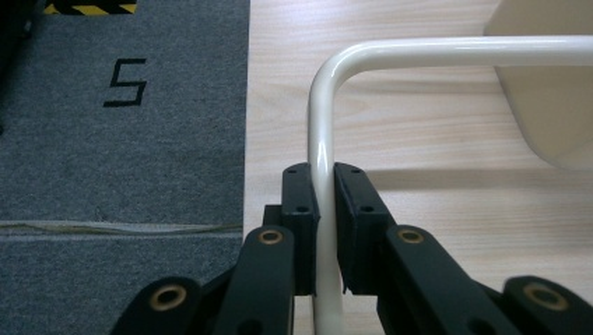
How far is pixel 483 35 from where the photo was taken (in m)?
0.244

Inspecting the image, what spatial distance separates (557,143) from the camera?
0.184m

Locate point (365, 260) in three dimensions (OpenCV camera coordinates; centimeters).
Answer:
(1.8, 2.4, 7.7)

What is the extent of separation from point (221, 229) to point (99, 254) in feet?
1.026

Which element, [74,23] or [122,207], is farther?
[74,23]

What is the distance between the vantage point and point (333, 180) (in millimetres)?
98

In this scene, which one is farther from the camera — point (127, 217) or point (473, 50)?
point (127, 217)

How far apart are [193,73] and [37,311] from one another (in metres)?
0.776

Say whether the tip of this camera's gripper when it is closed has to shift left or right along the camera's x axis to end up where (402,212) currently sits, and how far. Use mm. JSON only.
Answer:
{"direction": "right", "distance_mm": 54}

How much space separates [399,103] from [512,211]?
98 mm

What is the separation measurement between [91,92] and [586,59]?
117.8 centimetres

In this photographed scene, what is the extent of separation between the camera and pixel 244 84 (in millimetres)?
1001

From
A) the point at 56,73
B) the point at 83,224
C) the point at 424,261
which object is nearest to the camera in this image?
the point at 424,261

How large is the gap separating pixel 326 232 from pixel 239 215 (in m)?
0.755

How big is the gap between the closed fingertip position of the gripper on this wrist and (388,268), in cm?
4.8

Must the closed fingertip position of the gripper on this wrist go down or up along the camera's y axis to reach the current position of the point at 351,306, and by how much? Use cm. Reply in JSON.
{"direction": "down", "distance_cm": 6.6}

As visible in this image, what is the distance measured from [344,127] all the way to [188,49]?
1.024 m

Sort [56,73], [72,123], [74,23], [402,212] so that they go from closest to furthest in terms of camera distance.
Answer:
[402,212] → [72,123] → [56,73] → [74,23]

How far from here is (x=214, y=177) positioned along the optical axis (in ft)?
2.834

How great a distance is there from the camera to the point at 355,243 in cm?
7.6

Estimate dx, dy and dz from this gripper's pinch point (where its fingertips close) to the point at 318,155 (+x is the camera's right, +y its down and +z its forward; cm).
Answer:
(-0.2, -1.2, -1.4)

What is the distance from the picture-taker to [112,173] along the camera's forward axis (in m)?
0.864

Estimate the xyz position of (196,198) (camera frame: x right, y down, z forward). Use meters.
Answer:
(-0.274, 0.085, 0.837)

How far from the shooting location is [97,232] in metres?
0.794

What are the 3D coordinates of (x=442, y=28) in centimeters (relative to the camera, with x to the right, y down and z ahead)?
(12.0, -11.4, 24.6)

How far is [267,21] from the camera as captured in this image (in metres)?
0.245

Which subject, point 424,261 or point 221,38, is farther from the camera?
point 221,38
